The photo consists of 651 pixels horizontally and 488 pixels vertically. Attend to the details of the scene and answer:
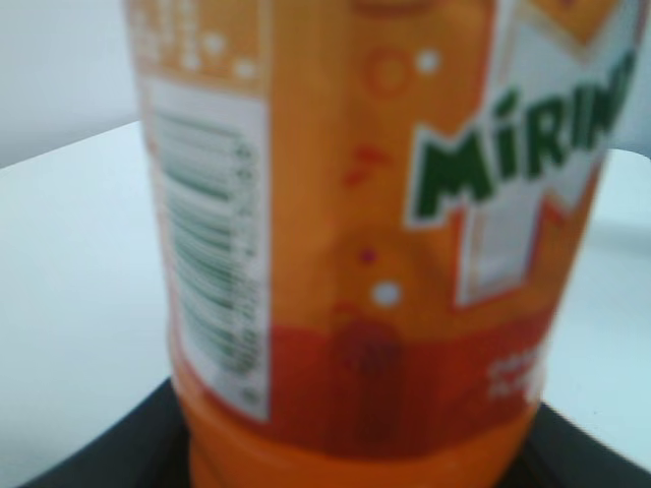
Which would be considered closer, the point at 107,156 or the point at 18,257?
the point at 18,257

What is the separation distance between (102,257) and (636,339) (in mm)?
282

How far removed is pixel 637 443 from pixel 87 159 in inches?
15.62

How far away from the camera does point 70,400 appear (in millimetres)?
208

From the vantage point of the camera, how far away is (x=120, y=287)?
0.904 feet

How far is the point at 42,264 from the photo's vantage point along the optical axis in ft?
0.923

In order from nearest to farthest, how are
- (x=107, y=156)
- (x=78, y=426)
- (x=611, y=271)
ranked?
(x=78, y=426), (x=611, y=271), (x=107, y=156)

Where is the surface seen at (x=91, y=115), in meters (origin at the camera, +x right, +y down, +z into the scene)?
(-0.247, -0.119, 0.524)

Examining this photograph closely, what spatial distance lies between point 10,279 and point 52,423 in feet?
0.345

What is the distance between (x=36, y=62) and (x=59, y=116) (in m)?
0.054

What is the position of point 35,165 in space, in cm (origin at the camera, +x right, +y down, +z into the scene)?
(-21.9, -4.8, 37.6)

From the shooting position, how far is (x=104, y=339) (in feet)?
0.789

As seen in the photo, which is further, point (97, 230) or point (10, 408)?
point (97, 230)

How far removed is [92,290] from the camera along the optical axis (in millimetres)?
270

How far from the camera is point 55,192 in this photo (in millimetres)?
349

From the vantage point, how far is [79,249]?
29.9 centimetres

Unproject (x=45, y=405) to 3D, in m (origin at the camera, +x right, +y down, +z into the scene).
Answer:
(-0.115, 0.071, 0.204)

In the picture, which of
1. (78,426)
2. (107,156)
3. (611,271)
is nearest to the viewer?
(78,426)

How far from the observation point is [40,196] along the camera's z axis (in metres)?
0.342

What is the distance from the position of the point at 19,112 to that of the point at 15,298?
29.0cm

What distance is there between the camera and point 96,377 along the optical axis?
8.65 inches
